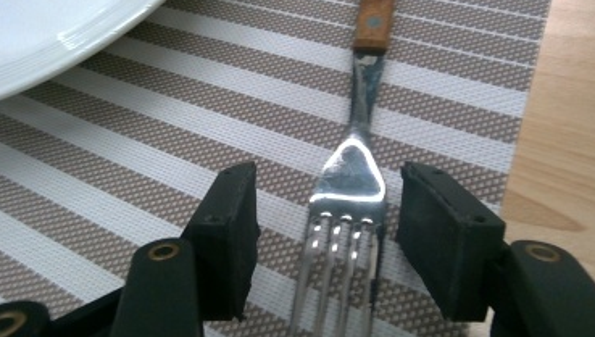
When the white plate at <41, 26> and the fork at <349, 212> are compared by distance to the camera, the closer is the fork.
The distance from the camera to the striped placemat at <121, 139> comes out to 0.14 meters.
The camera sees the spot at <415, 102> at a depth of 0.13 meters.
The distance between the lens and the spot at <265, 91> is 0.14 meters.
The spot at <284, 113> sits 0.13 meters from the camera.
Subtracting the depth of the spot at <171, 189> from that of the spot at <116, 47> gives 0.04 meters.
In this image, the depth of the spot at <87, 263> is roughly 0.12 meters.
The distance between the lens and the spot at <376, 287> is 0.10 meters.
